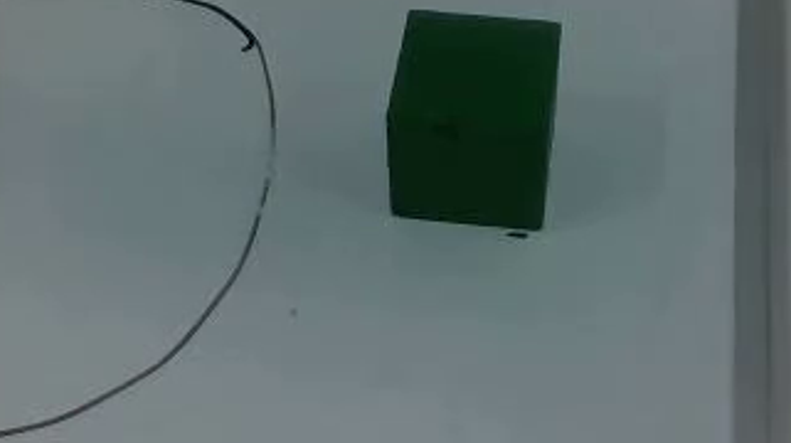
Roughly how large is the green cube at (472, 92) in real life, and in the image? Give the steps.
True size: about 6.6 cm
Edge pixels: (460, 221), (480, 16)
Apparent size = sqrt((480 - 460)^2 + (221 - 16)^2) = 206 px
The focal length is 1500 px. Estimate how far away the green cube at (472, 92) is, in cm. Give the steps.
Depth = focal length * true size / apparent size = 1500 * 6.6 / 206 = 48.1 cm
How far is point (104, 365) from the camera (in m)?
0.463
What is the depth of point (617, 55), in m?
0.538
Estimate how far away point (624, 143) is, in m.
0.508
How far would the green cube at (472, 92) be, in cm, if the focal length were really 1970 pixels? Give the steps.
Depth = focal length * true size / apparent size = 1970 * 6.6 / 206 = 63.1 cm
